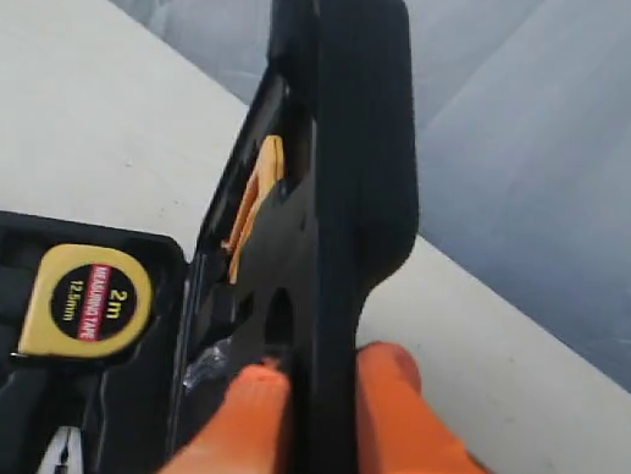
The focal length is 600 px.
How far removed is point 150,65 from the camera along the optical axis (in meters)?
0.40

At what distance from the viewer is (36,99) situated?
14.30 inches

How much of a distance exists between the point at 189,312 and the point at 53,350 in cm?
6.7

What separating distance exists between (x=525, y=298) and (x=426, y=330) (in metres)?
0.19

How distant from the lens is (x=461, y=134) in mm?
479

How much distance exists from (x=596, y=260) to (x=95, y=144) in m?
0.38

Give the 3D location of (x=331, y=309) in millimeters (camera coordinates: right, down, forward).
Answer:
(3, 13, 104)

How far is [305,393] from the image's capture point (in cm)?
10.1

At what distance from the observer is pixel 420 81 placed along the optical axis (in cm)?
47.1

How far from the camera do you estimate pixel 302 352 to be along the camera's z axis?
0.11m

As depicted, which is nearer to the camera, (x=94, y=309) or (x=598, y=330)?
(x=94, y=309)

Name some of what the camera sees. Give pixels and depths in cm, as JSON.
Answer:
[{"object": "upright case lid", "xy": [360, 147], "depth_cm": 11.7}]

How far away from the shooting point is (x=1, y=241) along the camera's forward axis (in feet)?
1.00

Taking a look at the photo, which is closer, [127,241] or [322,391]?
[322,391]

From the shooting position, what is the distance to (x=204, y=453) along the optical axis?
79mm

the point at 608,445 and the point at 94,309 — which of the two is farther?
the point at 608,445

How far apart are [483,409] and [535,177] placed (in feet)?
0.61

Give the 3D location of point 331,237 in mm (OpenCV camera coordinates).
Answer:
(3, 0, 109)
